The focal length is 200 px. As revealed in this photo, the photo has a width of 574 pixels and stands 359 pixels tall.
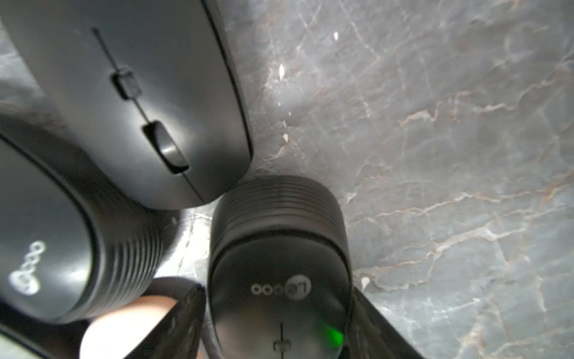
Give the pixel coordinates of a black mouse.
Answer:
(279, 248)

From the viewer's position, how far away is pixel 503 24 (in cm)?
7.8

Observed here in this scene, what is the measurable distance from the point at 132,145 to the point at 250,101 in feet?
0.147

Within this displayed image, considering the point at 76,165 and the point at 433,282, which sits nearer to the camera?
the point at 76,165

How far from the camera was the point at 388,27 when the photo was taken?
0.078 metres

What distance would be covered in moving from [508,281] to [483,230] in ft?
0.113

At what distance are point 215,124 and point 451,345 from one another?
6.63 inches

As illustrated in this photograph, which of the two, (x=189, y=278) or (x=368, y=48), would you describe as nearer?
(x=368, y=48)

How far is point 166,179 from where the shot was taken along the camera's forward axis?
2.68 inches

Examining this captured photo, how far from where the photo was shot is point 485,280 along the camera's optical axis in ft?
0.346

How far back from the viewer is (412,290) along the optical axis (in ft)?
0.349

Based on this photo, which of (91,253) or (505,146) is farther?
(505,146)

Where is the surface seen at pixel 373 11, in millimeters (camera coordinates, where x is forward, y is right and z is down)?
(77, 37, -60)

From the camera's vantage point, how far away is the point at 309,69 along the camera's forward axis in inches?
3.19

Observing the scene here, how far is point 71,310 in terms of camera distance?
0.072 m

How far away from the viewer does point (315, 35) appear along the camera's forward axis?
78mm

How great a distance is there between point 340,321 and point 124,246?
0.288ft

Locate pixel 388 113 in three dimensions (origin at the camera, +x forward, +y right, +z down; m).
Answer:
(0.086, 0.048, -0.026)
